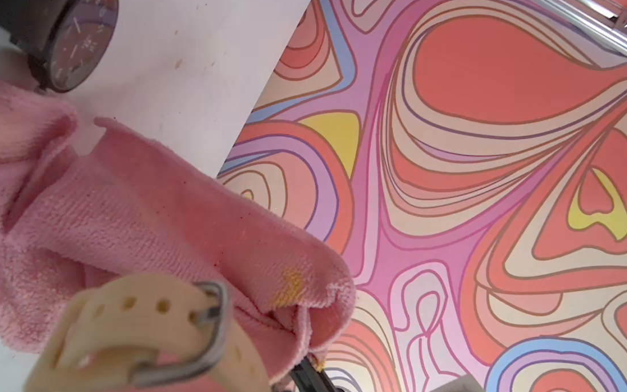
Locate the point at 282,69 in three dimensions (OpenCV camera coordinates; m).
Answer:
(-0.054, -0.191, 0.616)

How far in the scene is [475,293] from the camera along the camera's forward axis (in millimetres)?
634

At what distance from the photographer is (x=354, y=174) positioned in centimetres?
62.2

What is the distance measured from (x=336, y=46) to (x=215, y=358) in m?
0.606

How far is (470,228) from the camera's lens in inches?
24.94

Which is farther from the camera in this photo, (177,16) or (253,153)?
(253,153)

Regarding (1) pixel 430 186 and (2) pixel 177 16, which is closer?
(2) pixel 177 16

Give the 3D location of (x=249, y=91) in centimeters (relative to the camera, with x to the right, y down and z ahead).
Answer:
(-8.3, -12.4, 47.6)

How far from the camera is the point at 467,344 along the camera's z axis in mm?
634

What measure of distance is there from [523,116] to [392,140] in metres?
0.201

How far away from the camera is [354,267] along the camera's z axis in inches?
24.49

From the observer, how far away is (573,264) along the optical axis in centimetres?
64.5

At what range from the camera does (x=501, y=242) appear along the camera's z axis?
637 mm

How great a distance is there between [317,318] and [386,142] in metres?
0.483

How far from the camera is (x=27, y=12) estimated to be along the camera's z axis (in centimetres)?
8.0

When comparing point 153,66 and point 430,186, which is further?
point 430,186

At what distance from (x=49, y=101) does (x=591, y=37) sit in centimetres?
75.7
